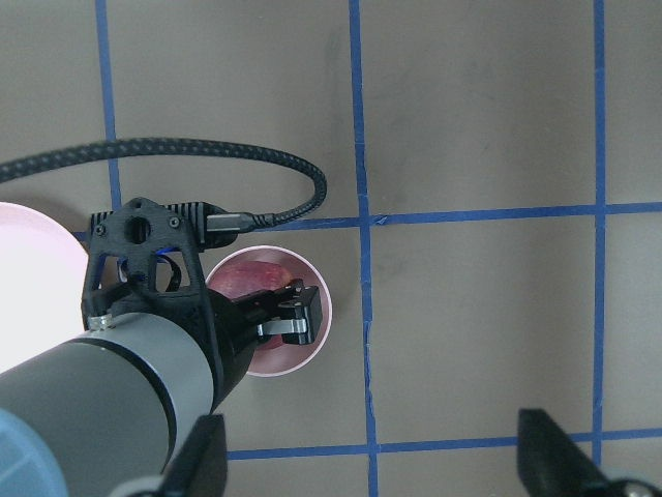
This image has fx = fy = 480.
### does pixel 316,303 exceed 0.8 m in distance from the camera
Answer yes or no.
no

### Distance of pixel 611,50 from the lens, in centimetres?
46.2 cm

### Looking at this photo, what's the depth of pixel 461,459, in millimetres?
506 mm

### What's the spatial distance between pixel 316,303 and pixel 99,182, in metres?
0.272 m

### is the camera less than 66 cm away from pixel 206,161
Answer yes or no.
yes

